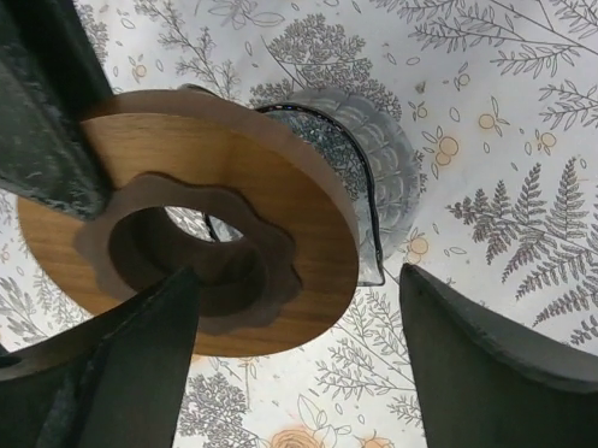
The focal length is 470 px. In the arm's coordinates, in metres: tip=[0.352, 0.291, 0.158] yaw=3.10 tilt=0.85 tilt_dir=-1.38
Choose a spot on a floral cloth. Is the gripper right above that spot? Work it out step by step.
Floral cloth: pixel (517, 43)
Spot straight below the gripper: (296, 278)
Error right in the picture ≈ 0.088 m
Error up in the picture ≈ 0.108 m
Picture right, in the arm's axes = (cos(yaw), sin(yaw)) = (cos(3.10), sin(3.10)) = (-0.999, 0.042)
Picture up, in the arm's axes = (-sin(yaw), cos(yaw)) = (-0.042, -0.999)
Move = error right × picture right + error up × picture up = 0.088 × (-0.999, 0.042) + 0.108 × (-0.042, -0.999) = (-0.092, -0.104) m
Target = tip + move = (0.352, 0.291) + (-0.092, -0.104) = (0.260, 0.187) m
Distance to move = √((-0.092)² + (-0.104)²) = 0.139 m
Lined up (within 0.02 m)? 0.139 ≥ 0.02, so no
